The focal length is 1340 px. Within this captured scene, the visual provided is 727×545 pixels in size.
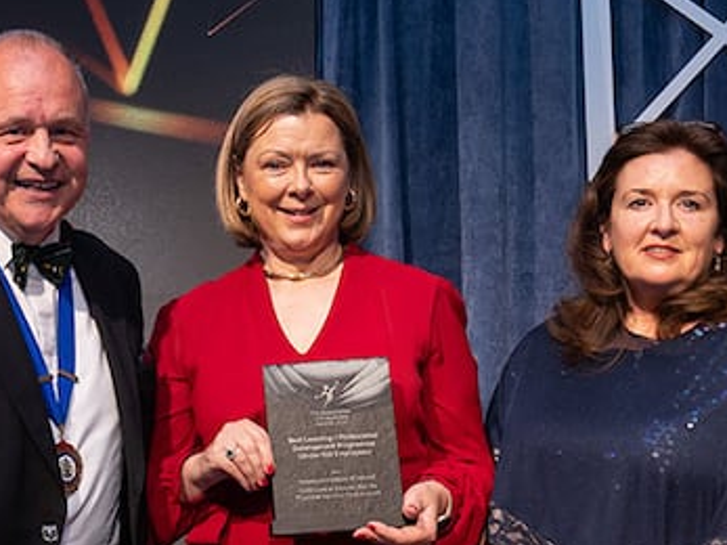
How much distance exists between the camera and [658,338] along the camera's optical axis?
2168 mm

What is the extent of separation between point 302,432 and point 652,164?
0.72 meters

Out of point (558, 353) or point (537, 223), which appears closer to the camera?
point (558, 353)

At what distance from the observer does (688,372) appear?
2085 millimetres

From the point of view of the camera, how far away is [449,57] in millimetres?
3165

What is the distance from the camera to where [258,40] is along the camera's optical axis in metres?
3.21

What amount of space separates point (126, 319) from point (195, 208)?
1.08 m

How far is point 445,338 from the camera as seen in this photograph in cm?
214

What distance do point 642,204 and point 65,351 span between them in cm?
93

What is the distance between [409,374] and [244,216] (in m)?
0.40

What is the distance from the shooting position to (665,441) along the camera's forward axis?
2.04 meters

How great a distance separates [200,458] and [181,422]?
0.54ft

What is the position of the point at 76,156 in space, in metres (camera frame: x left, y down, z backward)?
(0.44, -0.18, -2.01)

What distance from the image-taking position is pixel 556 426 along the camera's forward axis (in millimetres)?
2126

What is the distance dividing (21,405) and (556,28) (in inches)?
65.9

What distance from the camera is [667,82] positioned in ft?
9.95

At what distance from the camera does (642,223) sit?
2148 millimetres

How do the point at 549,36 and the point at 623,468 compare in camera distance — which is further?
the point at 549,36

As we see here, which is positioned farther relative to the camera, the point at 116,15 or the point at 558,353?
the point at 116,15

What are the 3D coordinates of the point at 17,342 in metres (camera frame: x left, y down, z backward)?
(0.50, 0.10, -1.90)

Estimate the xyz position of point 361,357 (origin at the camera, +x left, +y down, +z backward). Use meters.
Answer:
(0.00, 0.13, -2.02)
